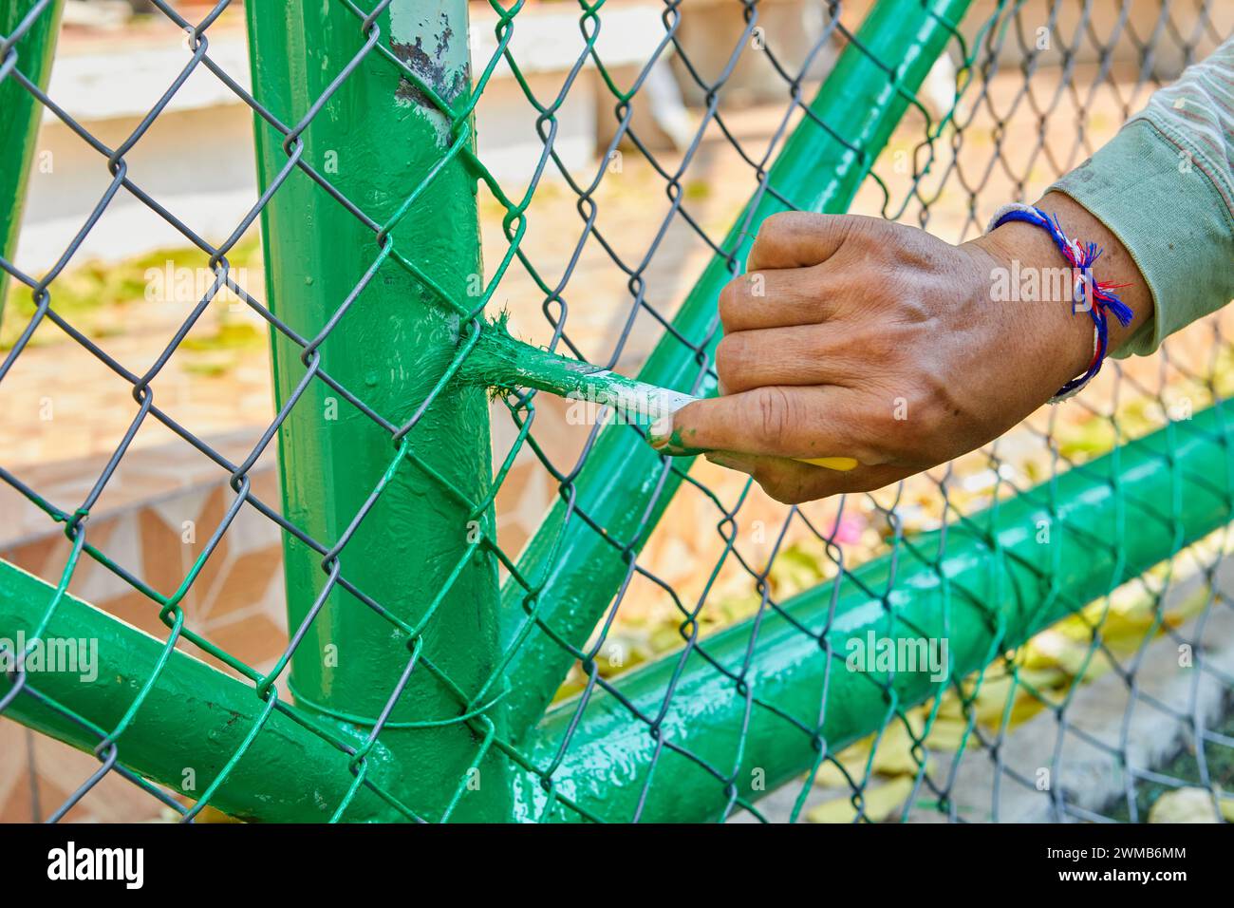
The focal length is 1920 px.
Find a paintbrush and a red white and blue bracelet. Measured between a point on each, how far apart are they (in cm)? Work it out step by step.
Paintbrush: at (580, 382), depth ≈ 70.5 cm
Red white and blue bracelet: at (1077, 290), depth ≈ 70.3 cm
Difference across the image ≈ 18.6 cm
Depth difference = 70.5 - 70.3 = 0.2 cm
Distance = sqrt(difference across the image^2 + depth difference^2) = sqrt(18.6^2 + 0.2^2) = 18.6 cm
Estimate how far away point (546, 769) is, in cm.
82.0
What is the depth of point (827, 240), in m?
0.667
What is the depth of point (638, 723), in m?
0.851
